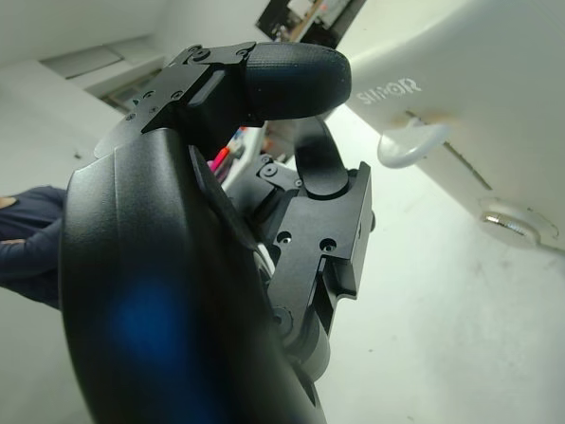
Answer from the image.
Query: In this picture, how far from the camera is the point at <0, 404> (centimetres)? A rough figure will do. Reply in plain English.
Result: It's about 171 centimetres away.
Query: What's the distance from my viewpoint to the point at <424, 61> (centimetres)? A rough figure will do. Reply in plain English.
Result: I'd estimate 10 centimetres.
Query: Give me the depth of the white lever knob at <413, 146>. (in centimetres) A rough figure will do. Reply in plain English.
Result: 12 centimetres, roughly.
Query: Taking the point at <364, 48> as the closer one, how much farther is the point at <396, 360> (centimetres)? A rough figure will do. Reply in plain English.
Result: 11 centimetres farther.
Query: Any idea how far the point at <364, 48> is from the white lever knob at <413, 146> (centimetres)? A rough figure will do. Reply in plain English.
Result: About 5 centimetres.
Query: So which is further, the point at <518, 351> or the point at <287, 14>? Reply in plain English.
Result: I think the point at <287, 14>.
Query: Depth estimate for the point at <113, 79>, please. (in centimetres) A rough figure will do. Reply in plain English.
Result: Around 313 centimetres.
